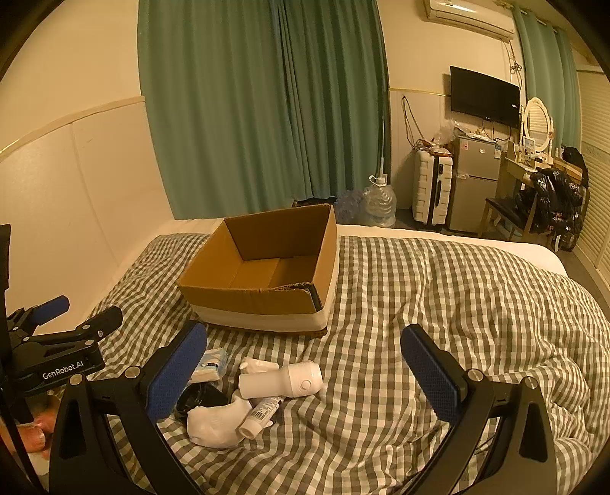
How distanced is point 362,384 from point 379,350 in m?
0.061

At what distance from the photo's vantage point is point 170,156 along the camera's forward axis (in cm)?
86.0

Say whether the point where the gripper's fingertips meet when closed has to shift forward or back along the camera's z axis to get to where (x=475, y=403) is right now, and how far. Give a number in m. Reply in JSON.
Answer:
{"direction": "back", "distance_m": 0.082}

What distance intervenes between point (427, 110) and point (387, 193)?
3.209 ft

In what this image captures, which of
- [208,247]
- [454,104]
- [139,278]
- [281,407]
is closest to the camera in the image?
[281,407]

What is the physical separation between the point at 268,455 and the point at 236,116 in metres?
1.394

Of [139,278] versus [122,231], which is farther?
[122,231]

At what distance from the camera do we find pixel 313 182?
6.566 ft

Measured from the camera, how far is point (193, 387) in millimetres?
266

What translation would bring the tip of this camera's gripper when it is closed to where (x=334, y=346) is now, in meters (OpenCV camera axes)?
(0.043, 0.097, 0.197)

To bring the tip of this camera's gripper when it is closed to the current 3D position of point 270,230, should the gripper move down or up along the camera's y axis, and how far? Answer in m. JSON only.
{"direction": "up", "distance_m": 0.088}

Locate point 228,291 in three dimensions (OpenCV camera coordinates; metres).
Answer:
(-0.101, 0.046, 0.295)

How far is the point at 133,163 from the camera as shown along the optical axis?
670mm

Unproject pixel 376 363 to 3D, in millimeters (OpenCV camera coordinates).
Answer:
(97, 147, 288)

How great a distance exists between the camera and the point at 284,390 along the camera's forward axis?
0.837 feet

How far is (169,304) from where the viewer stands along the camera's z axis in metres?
0.449

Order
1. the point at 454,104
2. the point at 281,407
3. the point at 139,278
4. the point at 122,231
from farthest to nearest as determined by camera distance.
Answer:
the point at 454,104, the point at 122,231, the point at 139,278, the point at 281,407

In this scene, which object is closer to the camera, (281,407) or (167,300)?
(281,407)

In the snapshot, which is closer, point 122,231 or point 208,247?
point 208,247

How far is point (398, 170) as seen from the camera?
2.050 metres

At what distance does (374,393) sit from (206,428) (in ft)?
0.698

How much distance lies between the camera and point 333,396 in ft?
0.851

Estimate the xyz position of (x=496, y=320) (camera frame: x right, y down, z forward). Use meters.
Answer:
(0.304, 0.102, 0.271)

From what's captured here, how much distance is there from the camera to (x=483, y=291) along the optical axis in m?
0.312

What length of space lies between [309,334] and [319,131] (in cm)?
171.8

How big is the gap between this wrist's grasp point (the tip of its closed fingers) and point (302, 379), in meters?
0.172
